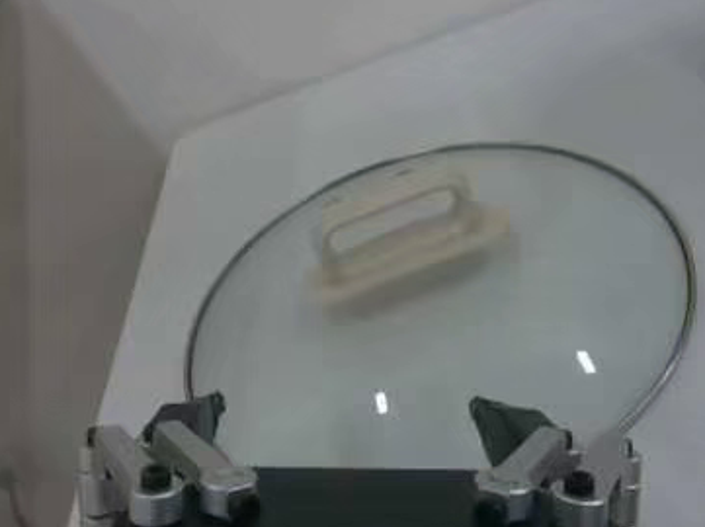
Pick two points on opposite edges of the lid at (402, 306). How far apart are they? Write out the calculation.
Real size ≈ 28.1 cm
Opposite edges: (202, 306), (692, 306)
Apparent size = 692 − 202 = 490 px
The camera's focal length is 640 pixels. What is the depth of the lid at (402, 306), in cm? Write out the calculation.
Distance from the camera = focal length × real size / apparent size = 640 × 28.1 / 490 = 36.7 cm
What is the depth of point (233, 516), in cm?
14.4
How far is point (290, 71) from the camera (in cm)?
66.3
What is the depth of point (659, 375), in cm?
27.7
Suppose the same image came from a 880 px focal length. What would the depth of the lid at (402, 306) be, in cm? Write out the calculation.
Distance from the camera = focal length × real size / apparent size = 880 × 28.1 / 490 = 50.5 cm
